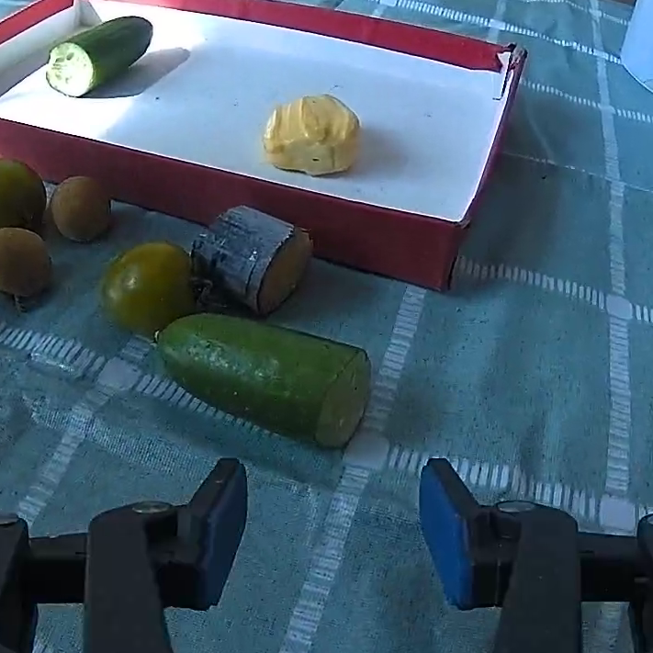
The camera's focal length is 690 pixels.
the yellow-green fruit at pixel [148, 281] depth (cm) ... 23.3
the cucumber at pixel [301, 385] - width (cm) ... 3.0
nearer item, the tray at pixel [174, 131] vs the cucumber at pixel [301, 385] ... cucumber
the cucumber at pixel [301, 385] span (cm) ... 7.0
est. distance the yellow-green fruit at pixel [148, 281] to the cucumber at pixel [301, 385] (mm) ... 70
